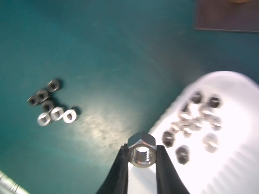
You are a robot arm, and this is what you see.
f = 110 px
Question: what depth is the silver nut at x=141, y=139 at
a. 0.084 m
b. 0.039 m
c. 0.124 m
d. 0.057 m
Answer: a

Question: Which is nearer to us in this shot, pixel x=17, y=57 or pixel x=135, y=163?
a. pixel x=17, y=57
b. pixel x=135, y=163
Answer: b

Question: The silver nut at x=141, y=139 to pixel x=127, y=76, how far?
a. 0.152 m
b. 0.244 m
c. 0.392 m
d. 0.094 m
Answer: a

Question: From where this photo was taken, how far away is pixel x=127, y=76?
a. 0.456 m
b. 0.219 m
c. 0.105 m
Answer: b

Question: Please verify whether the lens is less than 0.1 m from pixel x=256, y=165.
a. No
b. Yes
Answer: a

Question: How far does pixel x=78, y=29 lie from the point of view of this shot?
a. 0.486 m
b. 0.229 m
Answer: b

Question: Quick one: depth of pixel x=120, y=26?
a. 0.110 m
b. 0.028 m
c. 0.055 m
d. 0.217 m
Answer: d

